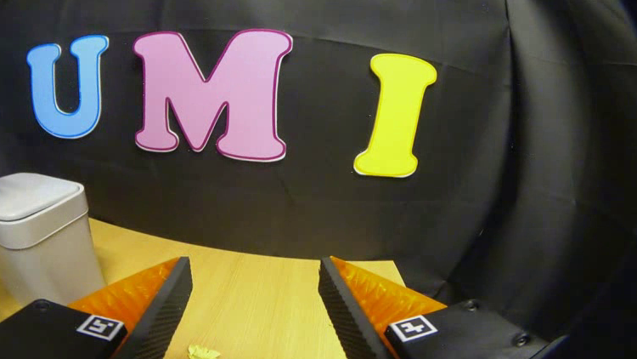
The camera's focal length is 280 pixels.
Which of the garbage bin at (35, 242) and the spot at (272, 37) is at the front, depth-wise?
The garbage bin at (35, 242).
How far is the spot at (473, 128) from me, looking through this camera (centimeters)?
58.9 cm.
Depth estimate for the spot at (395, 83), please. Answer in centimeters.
52.4 cm.
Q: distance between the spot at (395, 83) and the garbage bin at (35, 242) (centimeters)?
70.4 cm.
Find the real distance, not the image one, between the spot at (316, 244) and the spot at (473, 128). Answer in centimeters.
51.0 cm.
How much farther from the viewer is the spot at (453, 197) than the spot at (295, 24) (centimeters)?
19.1 cm.
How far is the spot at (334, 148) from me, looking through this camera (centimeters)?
55.6 cm.
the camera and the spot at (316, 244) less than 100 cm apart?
Yep.
